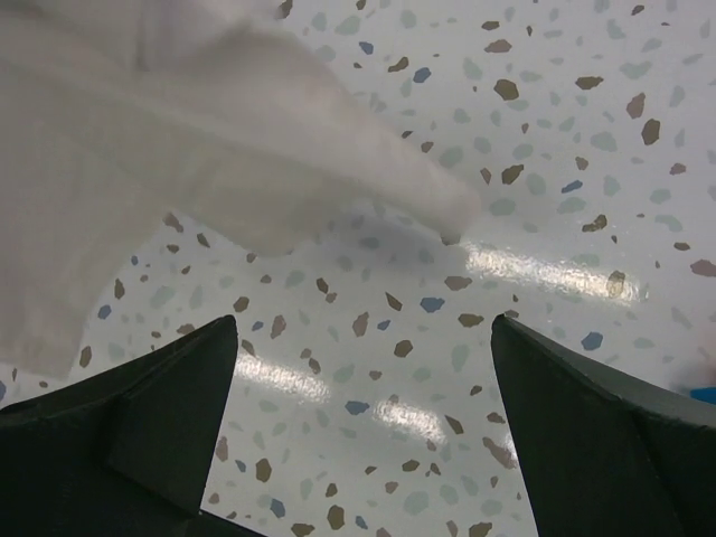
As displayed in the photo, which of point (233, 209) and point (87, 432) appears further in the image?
point (233, 209)

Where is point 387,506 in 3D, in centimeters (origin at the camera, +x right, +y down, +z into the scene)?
(1.6, 18.1, 34.2)

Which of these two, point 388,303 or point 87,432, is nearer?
point 87,432

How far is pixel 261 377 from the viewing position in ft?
1.225

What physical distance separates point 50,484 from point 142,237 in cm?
39.0

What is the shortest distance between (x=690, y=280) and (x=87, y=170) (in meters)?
0.501

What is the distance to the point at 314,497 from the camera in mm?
354

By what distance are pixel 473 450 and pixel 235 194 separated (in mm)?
279

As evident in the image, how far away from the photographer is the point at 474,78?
0.361m

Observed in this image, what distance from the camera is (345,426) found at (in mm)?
355

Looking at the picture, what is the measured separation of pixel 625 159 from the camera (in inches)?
13.03

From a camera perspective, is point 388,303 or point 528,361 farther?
point 388,303

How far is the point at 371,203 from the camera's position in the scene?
36.9 cm

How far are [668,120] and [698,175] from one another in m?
0.047

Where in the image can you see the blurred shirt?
(167, 145)

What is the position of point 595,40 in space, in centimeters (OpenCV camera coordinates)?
(18.1, -18.5, 34.4)

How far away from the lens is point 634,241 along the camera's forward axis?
1.064 feet

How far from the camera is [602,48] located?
0.342m
